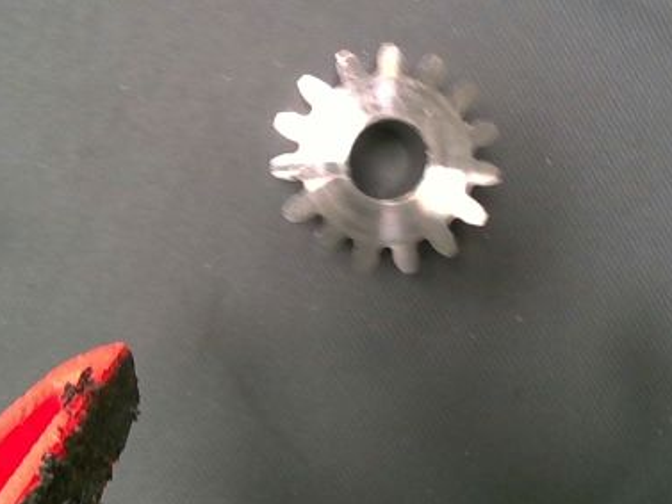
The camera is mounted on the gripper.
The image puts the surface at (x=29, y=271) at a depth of 144 millimetres.
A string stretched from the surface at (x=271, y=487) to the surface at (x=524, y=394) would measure 60 millimetres.
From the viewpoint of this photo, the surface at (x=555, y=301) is 158 millimetres away.
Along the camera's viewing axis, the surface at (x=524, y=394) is 160 millimetres out.
